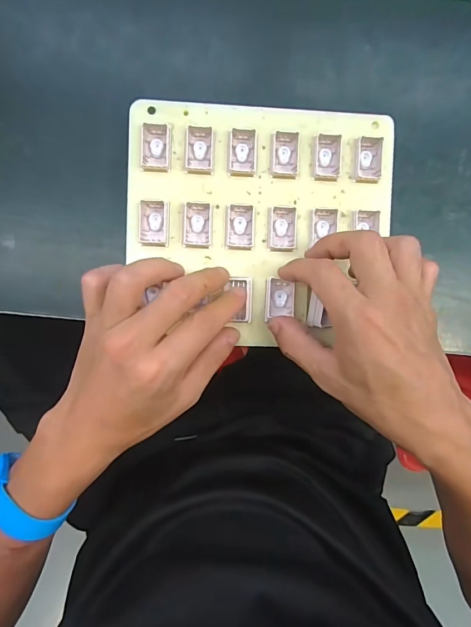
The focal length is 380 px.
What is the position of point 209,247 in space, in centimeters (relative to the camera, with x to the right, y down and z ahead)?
(-1.9, -4.9, 28.3)

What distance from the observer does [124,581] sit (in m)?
0.275

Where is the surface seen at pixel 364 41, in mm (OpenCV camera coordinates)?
(108, -227, 316)

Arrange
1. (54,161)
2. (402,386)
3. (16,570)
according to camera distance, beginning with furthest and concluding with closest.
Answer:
(54,161) → (16,570) → (402,386)

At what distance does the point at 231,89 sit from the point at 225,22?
0.177ft

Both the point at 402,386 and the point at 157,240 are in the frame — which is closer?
the point at 402,386

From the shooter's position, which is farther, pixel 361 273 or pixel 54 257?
pixel 54 257

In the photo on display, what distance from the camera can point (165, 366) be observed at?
21.5 centimetres

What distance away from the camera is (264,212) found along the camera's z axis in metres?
0.285

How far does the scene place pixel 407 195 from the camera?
1.047 feet

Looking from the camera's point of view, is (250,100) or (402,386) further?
(250,100)

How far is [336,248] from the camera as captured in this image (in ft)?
0.818

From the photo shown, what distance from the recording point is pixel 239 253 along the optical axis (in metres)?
0.284

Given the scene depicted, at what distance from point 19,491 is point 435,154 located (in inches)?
15.99

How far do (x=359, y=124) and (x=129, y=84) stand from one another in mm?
181

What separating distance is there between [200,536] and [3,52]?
1.339 feet

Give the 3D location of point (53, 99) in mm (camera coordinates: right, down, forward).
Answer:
(-144, -170, 299)

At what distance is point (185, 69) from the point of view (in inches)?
11.89

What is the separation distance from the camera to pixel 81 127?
0.978 feet

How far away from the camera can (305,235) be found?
286 mm

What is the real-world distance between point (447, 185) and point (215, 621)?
1.190ft

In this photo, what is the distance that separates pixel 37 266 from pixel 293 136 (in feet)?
0.732

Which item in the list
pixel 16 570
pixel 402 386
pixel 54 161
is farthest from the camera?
pixel 54 161
